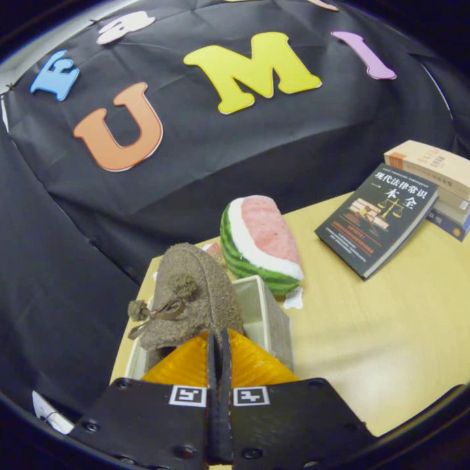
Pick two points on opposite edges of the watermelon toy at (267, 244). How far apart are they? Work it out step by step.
Actual size ≈ 14.0 cm
Endpoints: (224, 257), (292, 237)
Size in pixels = sqrt((292 - 224)^2 + (257 - 237)^2) = 71 px
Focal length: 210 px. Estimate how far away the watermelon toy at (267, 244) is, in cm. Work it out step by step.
Distance from the camera = focal length * actual size / size in pixels = 210 * 14.0 / 71 = 41.4 cm
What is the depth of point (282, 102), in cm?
48.1
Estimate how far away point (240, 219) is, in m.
0.42
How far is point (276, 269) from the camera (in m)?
0.35
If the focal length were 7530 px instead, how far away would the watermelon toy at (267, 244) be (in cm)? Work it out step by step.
Distance from the camera = focal length * actual size / size in pixels = 7530 * 14.0 / 71 = 1484.8 cm
